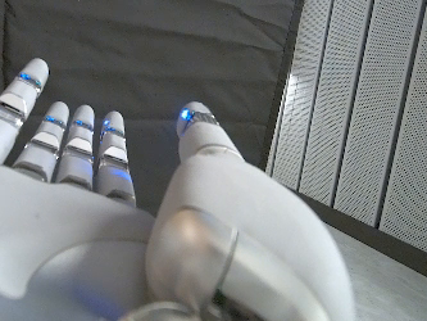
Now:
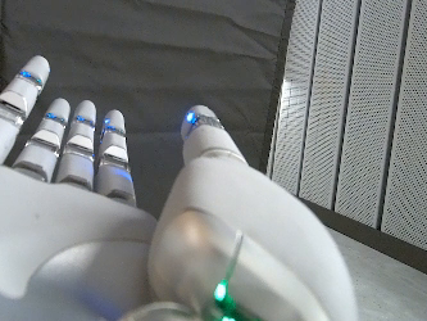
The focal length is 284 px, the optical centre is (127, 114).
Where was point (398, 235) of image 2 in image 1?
[395, 234]
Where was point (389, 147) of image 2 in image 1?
[393, 145]
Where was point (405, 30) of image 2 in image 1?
[419, 28]
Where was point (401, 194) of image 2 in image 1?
[403, 194]
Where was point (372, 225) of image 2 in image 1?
[371, 223]
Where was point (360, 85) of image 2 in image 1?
[369, 82]
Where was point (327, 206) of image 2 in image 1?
[327, 202]
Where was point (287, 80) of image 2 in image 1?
[294, 73]
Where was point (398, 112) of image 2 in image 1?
[405, 110]
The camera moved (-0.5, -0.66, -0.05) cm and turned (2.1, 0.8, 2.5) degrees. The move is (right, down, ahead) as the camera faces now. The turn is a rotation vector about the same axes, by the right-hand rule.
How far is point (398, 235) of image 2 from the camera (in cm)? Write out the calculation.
Same point in image 1: (395, 234)
Lens distortion: small, but non-square pixels can throw off triangulation
Estimated depth ≈ 106.7 cm
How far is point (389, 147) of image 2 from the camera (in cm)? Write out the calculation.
Same point in image 1: (393, 145)
Lens distortion: small
Without the rotation = (393, 145) rotated by (-2.1, -0.8, -2.5) degrees = (388, 144)
Parallax in y = 144 - 147 = -3 px, too small to triangulate
Estimated depth ≈ 112.0 cm
